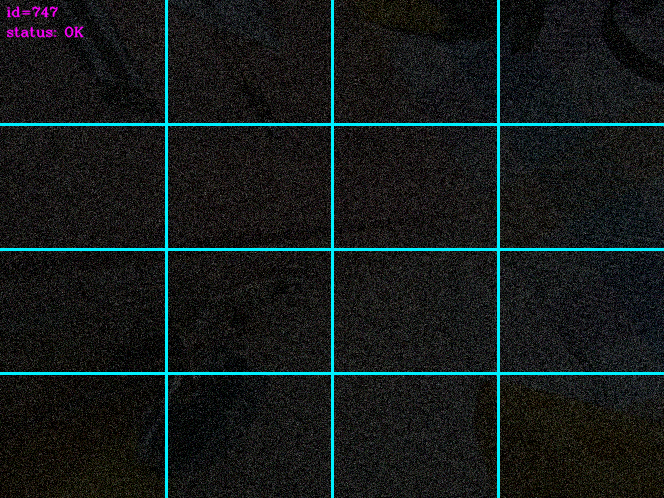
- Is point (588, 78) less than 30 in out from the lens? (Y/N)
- Y
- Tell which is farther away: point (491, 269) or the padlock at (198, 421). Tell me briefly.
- Point (491, 269).
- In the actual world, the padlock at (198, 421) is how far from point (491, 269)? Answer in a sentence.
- They're about 16 in apart.
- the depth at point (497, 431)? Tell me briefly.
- Approximately 3 in.
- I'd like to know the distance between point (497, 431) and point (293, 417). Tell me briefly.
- About 3 in.
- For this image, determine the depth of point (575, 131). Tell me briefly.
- About 21 in from the camera.
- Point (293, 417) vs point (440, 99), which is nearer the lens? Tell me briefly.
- Looks like point (293, 417).
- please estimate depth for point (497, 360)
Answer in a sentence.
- That's 13 in.
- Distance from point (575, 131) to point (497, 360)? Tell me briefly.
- Best guess: 14 in.
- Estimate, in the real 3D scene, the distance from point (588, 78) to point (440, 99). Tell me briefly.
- Approximately 7 in.
